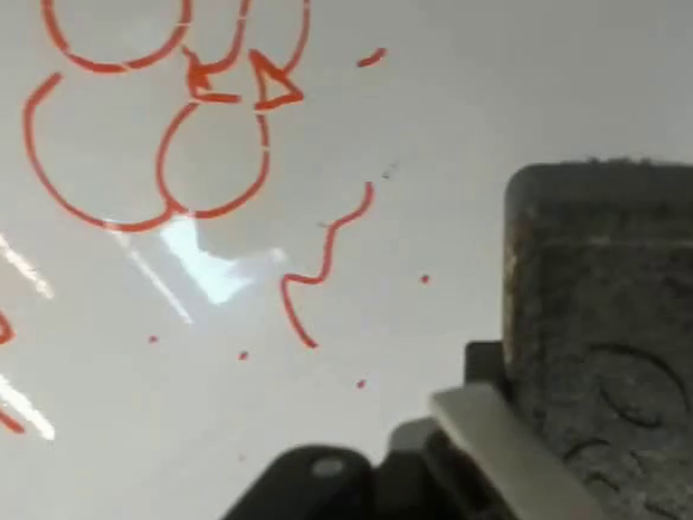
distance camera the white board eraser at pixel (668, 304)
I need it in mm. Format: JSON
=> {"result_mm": 130}
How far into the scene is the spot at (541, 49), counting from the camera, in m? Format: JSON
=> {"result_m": 0.372}
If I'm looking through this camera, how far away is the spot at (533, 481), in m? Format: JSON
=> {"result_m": 0.102}
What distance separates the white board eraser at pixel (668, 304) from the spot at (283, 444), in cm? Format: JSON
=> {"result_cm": 27.2}
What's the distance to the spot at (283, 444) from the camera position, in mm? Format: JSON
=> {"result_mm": 382}
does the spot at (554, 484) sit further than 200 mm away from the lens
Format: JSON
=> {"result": false}
